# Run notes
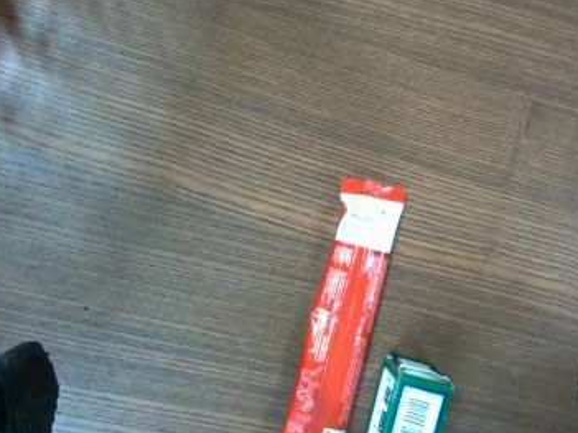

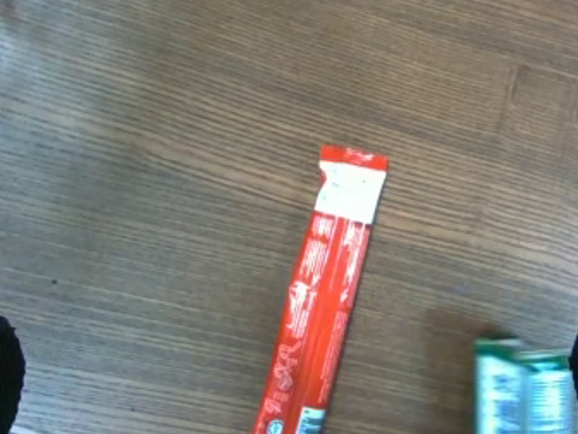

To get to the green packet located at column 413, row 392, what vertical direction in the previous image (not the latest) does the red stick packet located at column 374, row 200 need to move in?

down

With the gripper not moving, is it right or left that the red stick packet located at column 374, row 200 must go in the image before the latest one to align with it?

left

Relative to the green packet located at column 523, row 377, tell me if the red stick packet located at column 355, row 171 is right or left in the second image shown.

left

